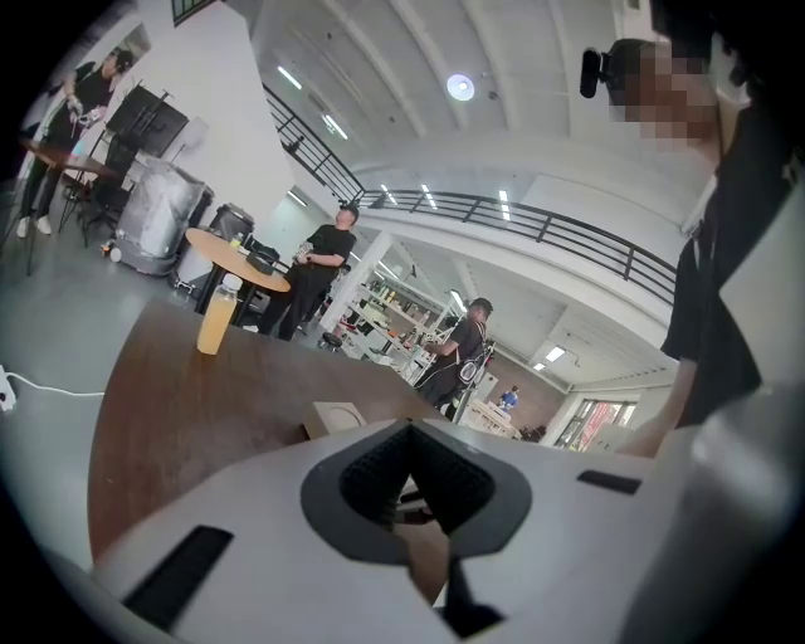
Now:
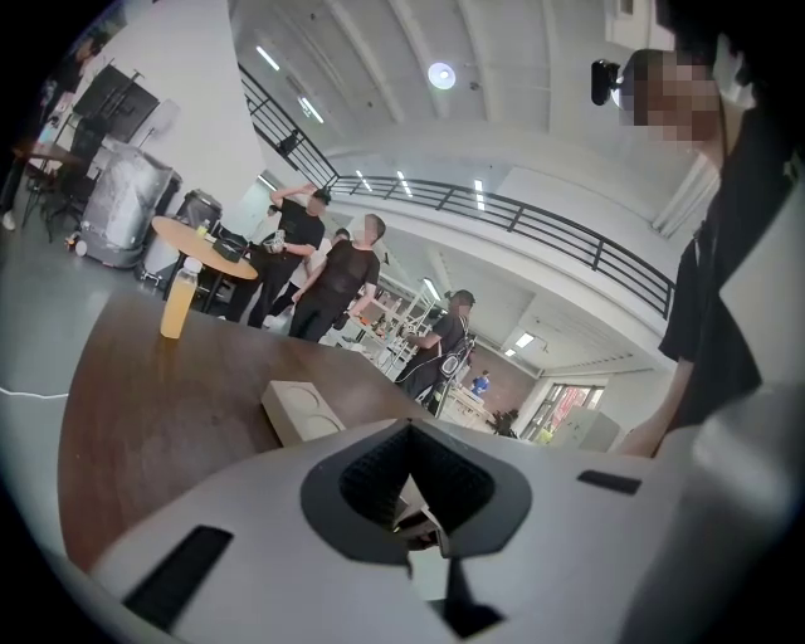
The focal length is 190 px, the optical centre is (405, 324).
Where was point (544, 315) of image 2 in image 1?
[574, 327]
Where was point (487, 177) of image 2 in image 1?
[512, 187]
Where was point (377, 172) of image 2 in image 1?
[403, 186]
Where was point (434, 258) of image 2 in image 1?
[461, 270]
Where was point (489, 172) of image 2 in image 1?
[514, 182]
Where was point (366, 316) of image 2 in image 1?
[394, 328]
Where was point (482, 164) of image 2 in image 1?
[506, 173]
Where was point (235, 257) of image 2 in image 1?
[269, 269]
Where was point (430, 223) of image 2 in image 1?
[457, 235]
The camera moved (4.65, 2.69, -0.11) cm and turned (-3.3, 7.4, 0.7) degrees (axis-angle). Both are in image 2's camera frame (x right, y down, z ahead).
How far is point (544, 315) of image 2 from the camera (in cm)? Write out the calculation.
In image 1: (574, 327)
Lens distortion: too large to triangulate
Estimated depth ≈ 297.4 cm
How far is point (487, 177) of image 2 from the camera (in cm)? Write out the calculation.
In image 1: (512, 187)
Lens distortion: too large to triangulate
Estimated depth ≈ 388.4 cm
